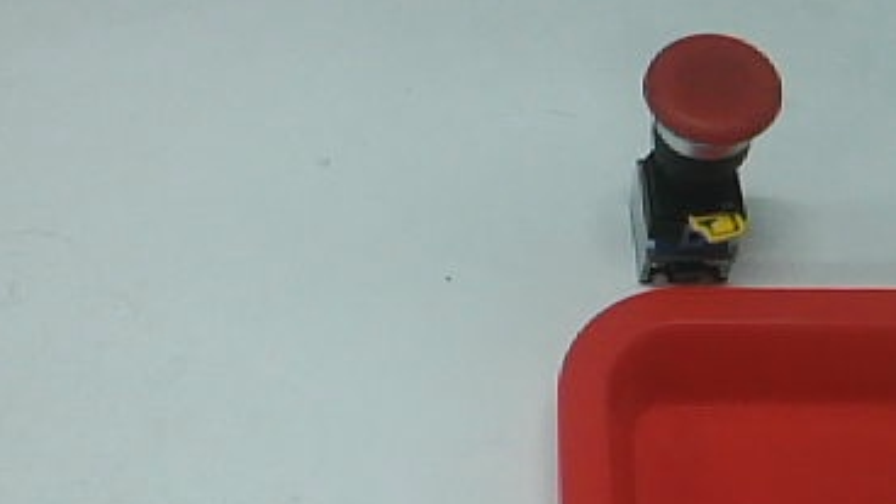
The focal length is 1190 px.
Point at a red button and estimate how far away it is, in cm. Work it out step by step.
Pixel: (714, 91)
Opposite edges: (644, 90), (780, 90)
Apparent size = 780 - 644 = 136 px
Actual size ≈ 3.8 cm
Depth = focal length × actual size / apparent size = 1190 × 3.8 / 136 = 33.2 cm
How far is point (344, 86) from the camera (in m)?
0.428
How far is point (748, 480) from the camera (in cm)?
35.4
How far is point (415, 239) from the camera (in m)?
0.396
